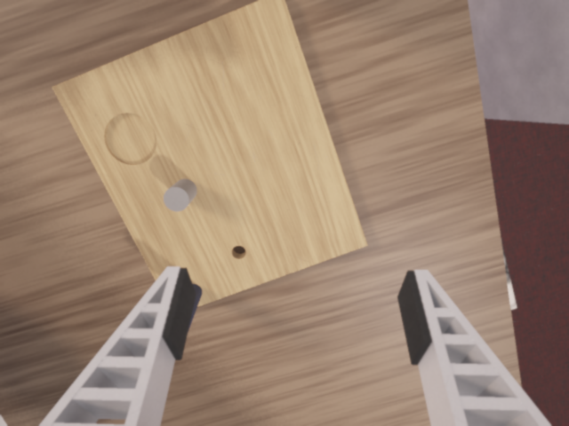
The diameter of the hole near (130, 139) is 0.031 m.
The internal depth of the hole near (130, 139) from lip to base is 0.003 m.
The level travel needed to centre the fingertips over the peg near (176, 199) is 0.063 m.
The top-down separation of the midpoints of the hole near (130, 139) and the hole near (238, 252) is 0.098 m.
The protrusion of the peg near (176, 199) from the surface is 0.024 m.
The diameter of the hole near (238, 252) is 0.010 m.
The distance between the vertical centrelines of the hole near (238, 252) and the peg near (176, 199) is 0.054 m.
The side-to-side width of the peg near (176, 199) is 0.015 m.
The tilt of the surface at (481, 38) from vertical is 0°.
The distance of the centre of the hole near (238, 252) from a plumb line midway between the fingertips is 0.051 m.
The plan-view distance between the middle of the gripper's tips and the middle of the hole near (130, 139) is 0.099 m.
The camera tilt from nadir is 17°.
